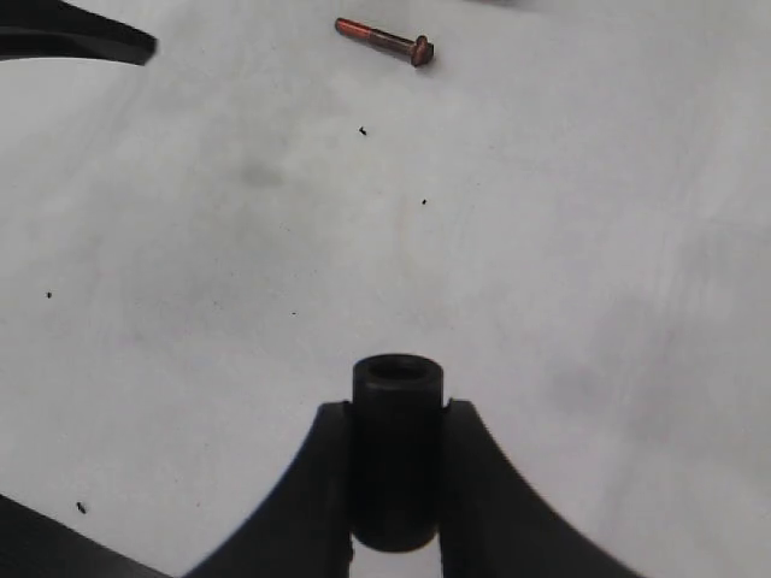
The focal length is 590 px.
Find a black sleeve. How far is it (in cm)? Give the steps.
Location: (396, 463)
Edges: (396, 354), (396, 552)
Size in the image = 552 - 354 = 198 px
Real size ≈ 3.6 cm
Depth = focal length · real size / size in the image = 590 · 3.6 / 198 = 10.7 cm
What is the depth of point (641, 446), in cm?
32.8
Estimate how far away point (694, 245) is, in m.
0.36
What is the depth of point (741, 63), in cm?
38.6
